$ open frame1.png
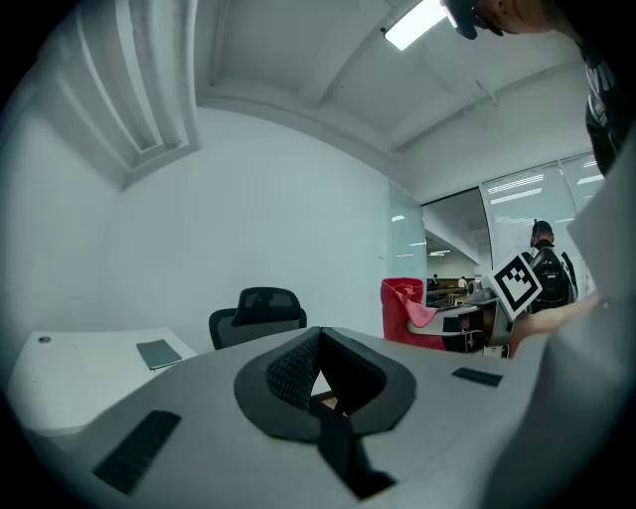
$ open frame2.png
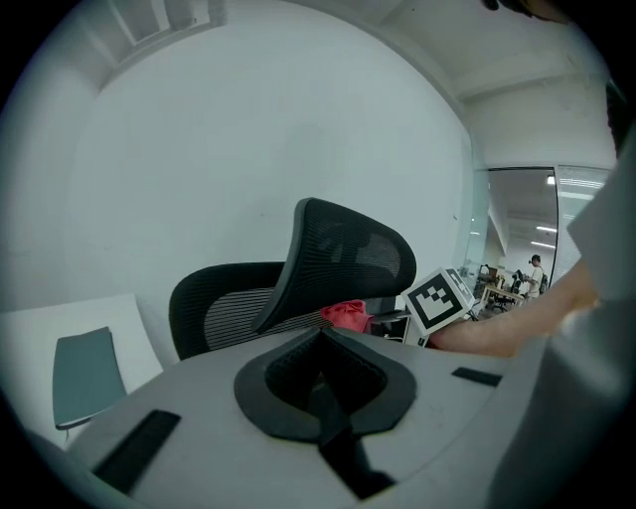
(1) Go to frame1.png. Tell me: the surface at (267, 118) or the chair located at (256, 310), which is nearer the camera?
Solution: The chair located at (256, 310).
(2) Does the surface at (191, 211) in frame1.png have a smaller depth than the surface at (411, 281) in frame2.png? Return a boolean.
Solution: False
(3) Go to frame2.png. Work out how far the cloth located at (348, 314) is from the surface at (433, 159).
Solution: About 1.11 meters.
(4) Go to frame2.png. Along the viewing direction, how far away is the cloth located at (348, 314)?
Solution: About 0.25 meters.
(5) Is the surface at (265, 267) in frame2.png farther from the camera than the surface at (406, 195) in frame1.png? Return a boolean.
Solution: False
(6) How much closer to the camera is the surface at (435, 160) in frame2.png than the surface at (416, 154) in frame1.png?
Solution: 1.18 meters.
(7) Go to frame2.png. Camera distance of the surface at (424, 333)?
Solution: About 0.15 meters.
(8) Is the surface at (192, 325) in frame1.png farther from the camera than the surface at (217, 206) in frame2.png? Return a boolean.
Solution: True
